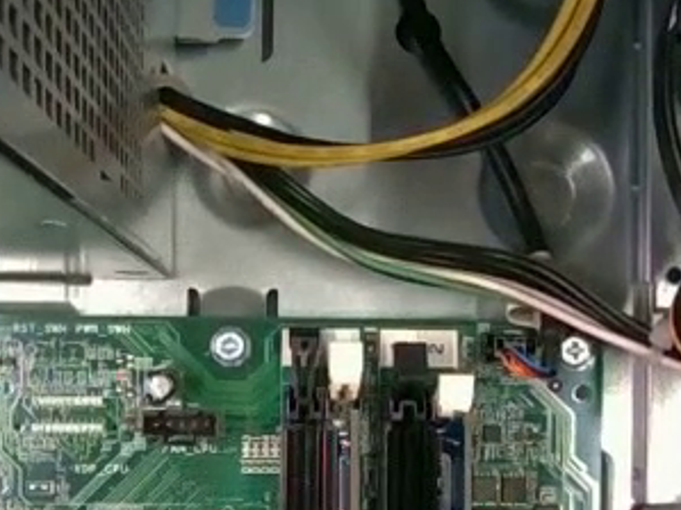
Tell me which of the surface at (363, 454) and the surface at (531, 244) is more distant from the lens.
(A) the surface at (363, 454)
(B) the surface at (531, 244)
(B) the surface at (531, 244)
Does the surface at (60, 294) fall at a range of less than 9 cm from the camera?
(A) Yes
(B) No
(B) No
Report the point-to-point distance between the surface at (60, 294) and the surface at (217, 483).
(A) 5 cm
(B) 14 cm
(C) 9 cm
(A) 5 cm
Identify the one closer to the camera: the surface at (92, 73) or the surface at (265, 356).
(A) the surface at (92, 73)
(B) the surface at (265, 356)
(A) the surface at (92, 73)
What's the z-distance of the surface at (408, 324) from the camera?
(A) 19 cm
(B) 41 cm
(A) 19 cm
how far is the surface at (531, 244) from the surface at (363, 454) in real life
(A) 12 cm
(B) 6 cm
(B) 6 cm
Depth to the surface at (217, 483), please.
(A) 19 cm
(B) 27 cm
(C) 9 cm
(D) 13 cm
(A) 19 cm
